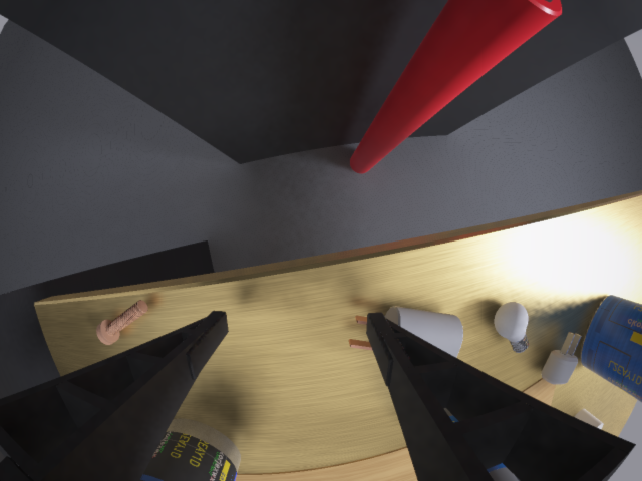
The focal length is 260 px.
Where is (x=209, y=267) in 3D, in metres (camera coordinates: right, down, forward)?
(-0.462, 0.110, 1.007)

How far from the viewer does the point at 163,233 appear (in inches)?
40.54

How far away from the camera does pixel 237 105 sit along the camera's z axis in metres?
0.493

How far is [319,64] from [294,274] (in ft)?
1.392

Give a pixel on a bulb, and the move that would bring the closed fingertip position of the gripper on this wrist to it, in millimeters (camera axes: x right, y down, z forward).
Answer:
(513, 325), offset (116, 10, 3)

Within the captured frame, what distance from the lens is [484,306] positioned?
0.425 feet

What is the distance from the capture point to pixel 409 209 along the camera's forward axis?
104.0cm

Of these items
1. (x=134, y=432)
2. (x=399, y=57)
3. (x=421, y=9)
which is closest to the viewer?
(x=134, y=432)

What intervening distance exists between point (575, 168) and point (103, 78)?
291.3cm

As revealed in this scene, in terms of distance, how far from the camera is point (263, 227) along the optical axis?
3.399 feet

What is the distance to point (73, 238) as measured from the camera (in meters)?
1.019

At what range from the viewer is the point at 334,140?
92.7 cm

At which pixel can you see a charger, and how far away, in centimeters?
(422, 326), 10.7 centimeters

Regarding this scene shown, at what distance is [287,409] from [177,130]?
4.008 feet

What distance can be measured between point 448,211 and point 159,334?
1.140m

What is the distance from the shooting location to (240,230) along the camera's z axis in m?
1.035

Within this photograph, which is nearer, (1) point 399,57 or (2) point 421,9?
(2) point 421,9

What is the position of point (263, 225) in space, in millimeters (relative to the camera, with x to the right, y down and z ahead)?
(-233, -59, 1035)

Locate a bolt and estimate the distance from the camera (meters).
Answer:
(119, 323), 0.116 meters

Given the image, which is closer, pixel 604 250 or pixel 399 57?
pixel 604 250

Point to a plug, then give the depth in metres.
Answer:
(562, 362), 0.116 metres
